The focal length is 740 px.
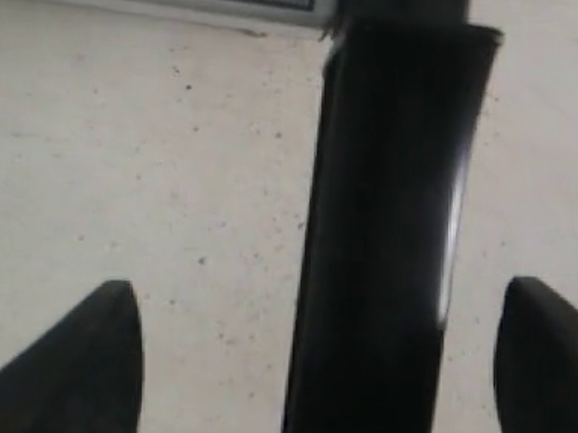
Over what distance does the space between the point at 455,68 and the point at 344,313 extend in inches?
1.25

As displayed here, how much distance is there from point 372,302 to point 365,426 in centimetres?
1.4

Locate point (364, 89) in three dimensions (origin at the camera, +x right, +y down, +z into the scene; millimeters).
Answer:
(9, -15, 87)

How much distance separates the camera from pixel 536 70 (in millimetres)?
161

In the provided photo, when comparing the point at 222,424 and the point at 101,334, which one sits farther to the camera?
the point at 222,424

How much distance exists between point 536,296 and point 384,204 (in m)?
0.036

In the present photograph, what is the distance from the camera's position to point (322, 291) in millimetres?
90

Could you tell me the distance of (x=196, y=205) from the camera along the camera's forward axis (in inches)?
6.56

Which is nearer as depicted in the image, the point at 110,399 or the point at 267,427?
the point at 110,399

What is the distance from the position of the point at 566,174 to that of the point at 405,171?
0.092 m

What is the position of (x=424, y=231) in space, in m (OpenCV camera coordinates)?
(0.016, 0.002, 0.087)

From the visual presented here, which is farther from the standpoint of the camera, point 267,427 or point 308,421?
point 267,427

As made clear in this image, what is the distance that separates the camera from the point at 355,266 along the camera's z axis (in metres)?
0.088

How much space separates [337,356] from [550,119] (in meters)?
0.097

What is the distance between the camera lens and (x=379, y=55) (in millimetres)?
86

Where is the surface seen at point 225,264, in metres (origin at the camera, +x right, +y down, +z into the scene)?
(-0.014, 0.011, 0.169)

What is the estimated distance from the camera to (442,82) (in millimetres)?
86

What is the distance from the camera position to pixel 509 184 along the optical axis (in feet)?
0.540

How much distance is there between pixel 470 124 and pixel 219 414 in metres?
0.109

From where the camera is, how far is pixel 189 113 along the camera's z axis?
16.3 cm

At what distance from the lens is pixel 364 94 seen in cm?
8.7
